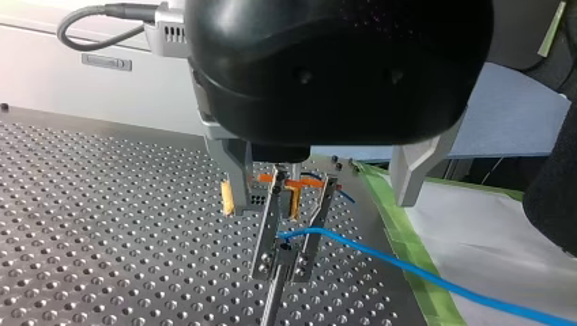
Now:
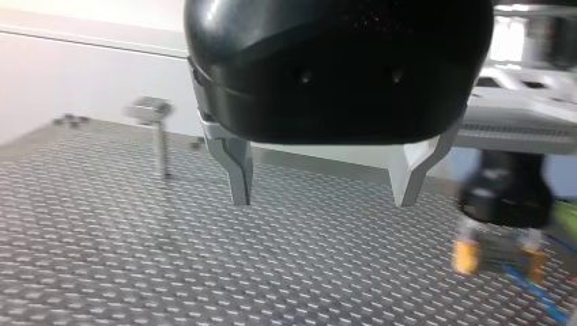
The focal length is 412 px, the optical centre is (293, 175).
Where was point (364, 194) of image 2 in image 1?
[173, 159]
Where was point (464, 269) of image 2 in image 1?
[227, 209]
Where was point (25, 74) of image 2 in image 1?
out of view
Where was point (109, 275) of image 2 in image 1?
out of view
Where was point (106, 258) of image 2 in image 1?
out of view
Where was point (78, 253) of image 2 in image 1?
out of view
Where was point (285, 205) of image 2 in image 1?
[71, 170]
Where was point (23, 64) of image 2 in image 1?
out of view
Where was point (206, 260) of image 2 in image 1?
out of view
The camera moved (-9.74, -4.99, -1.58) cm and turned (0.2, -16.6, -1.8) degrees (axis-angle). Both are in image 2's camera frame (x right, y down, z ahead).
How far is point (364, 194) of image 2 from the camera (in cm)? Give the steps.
Same point in image 1: (173, 159)
Lens distortion: small
Corrected for the turn = (173, 159) rotated by (-0.2, 16.6, 1.8) degrees = (296, 159)
Shift in x = 296 - 364 = -68 px
Pixels from centre = 296 - 293 = 3 px
Depth = (focal length * move right - pixels from centre * move ahead) / shift = (412 * (-9.74) - 3 * (-1.58)) / (-68) = (-4012.88 - (-4.74)) / (-68) = -4008.14 / (-68) = 58.9 cm
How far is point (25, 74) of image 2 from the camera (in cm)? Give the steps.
Same point in image 1: out of view, so can't triangulate
Depth ≈ 123.2 cm
